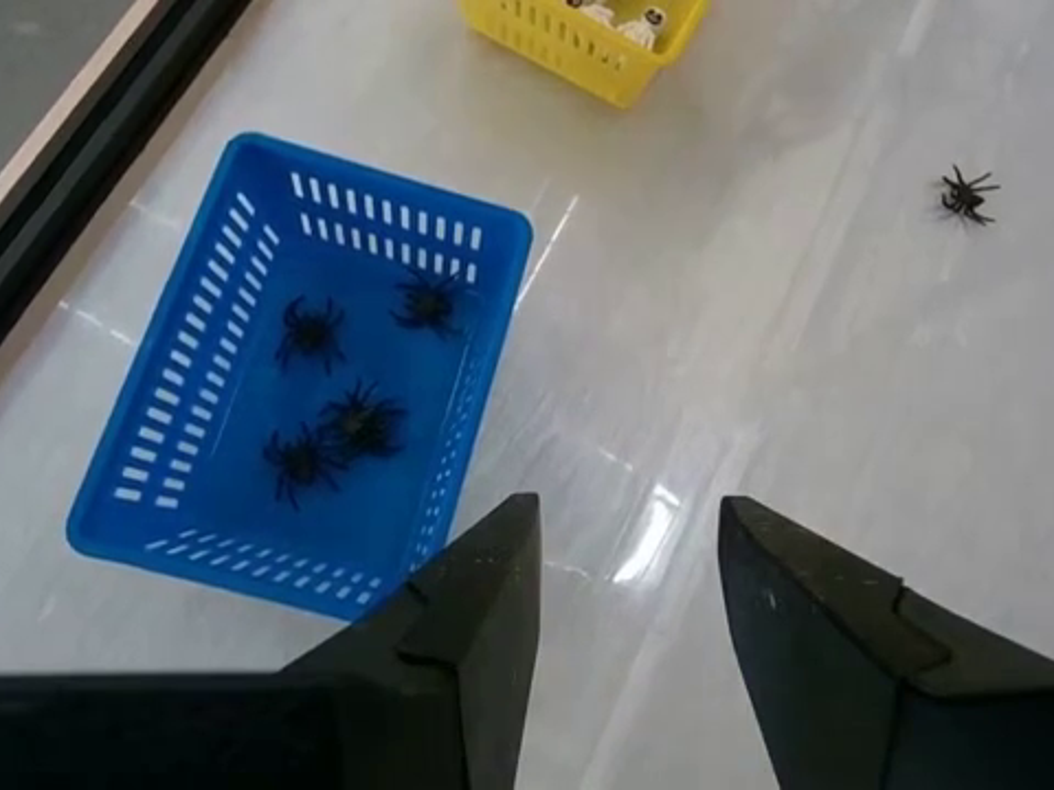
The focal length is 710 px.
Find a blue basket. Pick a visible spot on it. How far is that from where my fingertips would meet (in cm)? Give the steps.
Where the fingertips would meet: at (634, 526), depth ≈ 11.0 cm
Blue basket: at (192, 330), depth ≈ 25.2 cm
Ahead = object depth − fingertip depth = 25.2 − 11.0 = 14.2 cm
Right of the fingertips ≈ -14.4 cm
Down from the fingertips ≈ -4.5 cm
Straight-line distance = √(ahead² + right² + down²) = √(14.2² + (-14.4)² + (-4.5)²) = 20.7 cm
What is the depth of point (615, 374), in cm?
31.6
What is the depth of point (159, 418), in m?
0.25
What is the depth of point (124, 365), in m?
0.29
